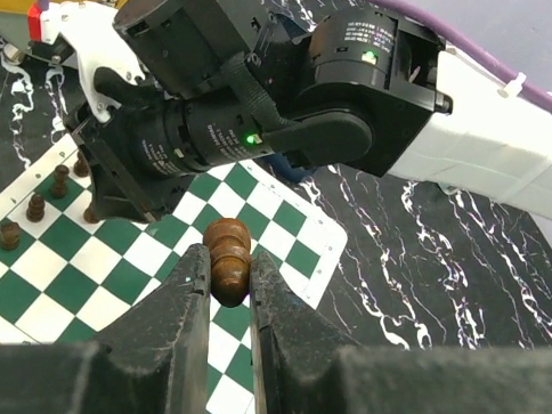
**Question:** Estimate the distance between the camera and the spot at (389, 305). I need it in cm.
**Answer:** 61.2

**Question:** Need depth of the spot at (367, 88) from the camera. I need it in cm.
**Answer:** 24.2

**Question:** Which is nearest the camera out of the spot at (240, 171) and the spot at (412, 143)?
**Answer:** spot at (412, 143)

**Question:** What's the depth to the spot at (345, 21)? I need it in cm.
**Answer:** 26.5

**Question:** Is the spot at (205, 216) more remote from the camera than the spot at (381, 112)? True or false?
**Answer:** true

**Question:** Distance between the spot at (381, 112) and the spot at (389, 305) please
I need it in cm.
**Answer:** 40.7

